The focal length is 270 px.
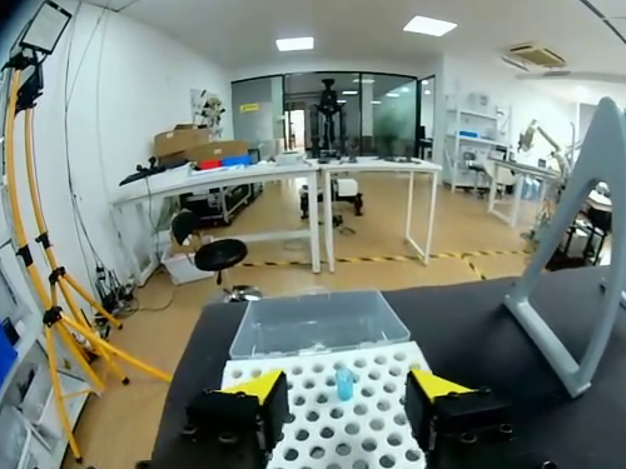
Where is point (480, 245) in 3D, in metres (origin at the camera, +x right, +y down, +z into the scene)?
(1.527, 0.061, 2.107)

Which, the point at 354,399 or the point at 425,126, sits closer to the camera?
the point at 354,399

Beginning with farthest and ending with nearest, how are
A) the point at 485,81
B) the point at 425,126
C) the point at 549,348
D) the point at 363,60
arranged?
the point at 425,126
the point at 363,60
the point at 485,81
the point at 549,348

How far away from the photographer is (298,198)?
12.410ft

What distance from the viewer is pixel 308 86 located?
16.492ft

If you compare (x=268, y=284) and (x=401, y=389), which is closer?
(x=401, y=389)

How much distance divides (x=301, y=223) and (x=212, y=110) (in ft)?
9.099

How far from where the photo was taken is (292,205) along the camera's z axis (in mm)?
3483

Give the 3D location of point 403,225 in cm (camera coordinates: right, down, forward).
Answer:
(93.1, -10.4, 264.3)

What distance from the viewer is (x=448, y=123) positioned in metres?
3.907

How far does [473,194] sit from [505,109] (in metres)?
1.960

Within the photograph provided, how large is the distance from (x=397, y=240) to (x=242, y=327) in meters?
2.252

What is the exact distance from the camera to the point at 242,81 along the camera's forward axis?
4.967m

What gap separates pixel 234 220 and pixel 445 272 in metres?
2.397

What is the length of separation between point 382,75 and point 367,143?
1.615 m

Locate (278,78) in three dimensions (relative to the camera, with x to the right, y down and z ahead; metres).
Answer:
(-0.814, -3.352, 4.942)

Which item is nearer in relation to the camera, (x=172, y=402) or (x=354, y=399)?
(x=354, y=399)

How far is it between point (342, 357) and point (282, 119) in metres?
5.764

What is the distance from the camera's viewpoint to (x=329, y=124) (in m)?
2.813

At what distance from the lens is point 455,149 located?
3.830 m

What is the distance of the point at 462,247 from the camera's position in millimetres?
2099

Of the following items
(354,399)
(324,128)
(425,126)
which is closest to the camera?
(354,399)

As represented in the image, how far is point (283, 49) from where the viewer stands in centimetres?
380.8
